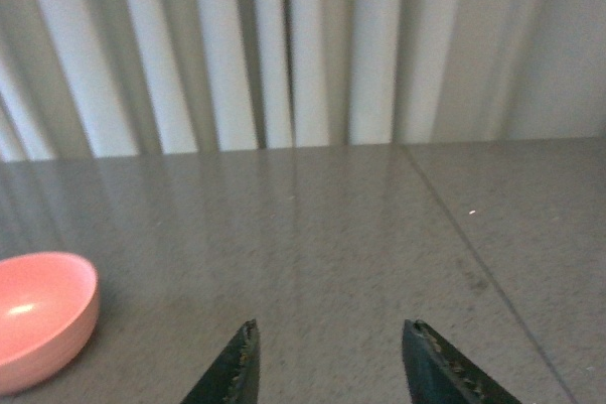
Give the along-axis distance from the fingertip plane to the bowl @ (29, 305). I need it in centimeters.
20.5cm.
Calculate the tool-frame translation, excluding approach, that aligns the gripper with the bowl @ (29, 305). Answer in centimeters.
Left 24.0cm, down 16.3cm.
